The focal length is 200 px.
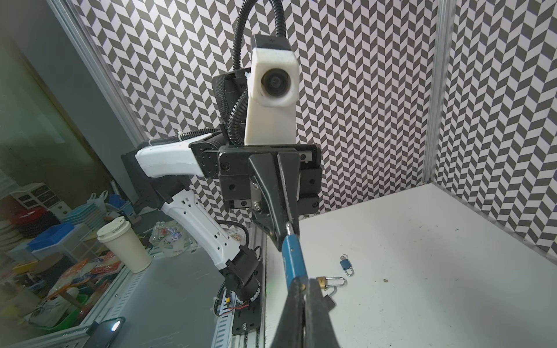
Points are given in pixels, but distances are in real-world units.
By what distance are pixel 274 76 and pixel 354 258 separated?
558mm

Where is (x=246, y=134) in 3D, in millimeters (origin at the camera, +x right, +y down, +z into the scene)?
(-50, -45, 185)

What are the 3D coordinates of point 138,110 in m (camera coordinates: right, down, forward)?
(-0.478, -0.207, 0.575)

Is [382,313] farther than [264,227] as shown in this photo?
Yes

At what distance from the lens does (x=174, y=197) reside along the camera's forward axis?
1.367 ft

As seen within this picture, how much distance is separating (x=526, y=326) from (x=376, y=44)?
2.419ft

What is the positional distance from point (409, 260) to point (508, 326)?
205mm

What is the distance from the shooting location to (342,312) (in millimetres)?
468

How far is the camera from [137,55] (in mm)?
522

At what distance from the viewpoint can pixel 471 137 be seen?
61.5 cm

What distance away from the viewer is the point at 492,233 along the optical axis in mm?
558

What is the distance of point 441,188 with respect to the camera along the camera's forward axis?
79.0 centimetres

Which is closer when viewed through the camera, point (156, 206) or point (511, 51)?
point (156, 206)

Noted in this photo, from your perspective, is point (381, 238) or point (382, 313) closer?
point (382, 313)

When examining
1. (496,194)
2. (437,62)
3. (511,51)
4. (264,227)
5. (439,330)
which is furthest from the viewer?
(437,62)

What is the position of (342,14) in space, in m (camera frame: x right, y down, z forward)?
(0.122, -0.460, 0.556)

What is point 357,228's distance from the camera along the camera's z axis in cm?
68.7

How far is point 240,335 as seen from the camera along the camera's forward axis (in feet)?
1.526

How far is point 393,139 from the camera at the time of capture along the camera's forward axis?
768 millimetres

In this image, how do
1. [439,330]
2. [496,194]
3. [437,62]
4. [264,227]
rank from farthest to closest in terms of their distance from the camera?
[437,62], [496,194], [439,330], [264,227]

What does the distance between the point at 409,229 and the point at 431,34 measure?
0.590 m

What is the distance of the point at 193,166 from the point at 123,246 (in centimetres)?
56.1

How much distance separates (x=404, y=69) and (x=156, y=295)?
1.065m
